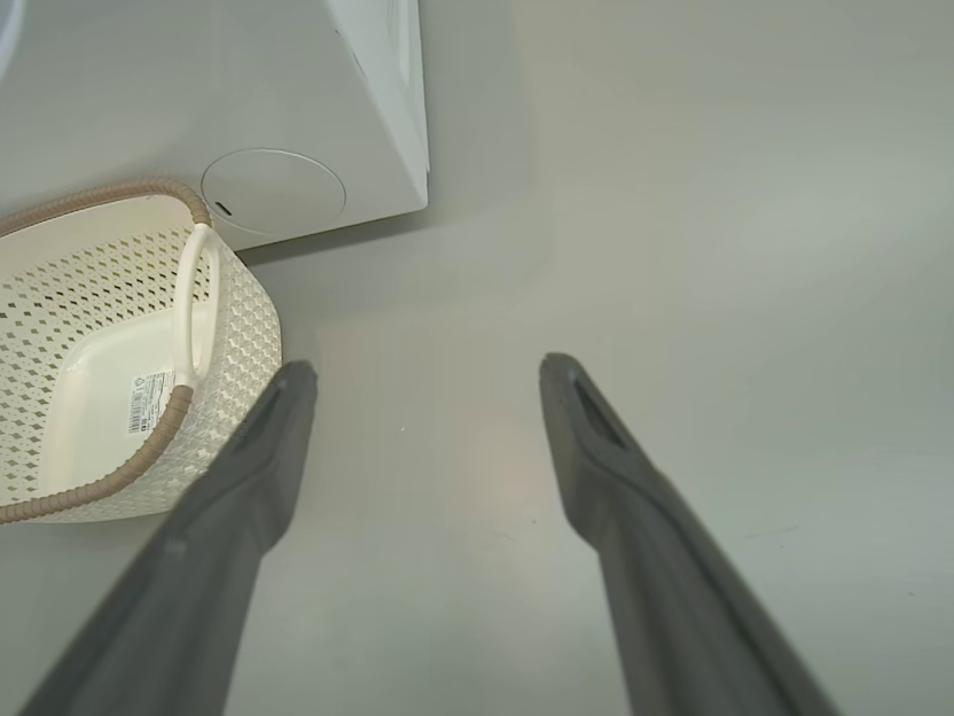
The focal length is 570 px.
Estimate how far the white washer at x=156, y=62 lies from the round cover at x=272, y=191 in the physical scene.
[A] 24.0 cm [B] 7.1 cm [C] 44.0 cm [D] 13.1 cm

D

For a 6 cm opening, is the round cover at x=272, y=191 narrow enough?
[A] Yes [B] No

B

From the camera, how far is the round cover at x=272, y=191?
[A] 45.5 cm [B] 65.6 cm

A

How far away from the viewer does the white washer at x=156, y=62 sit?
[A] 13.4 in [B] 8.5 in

A

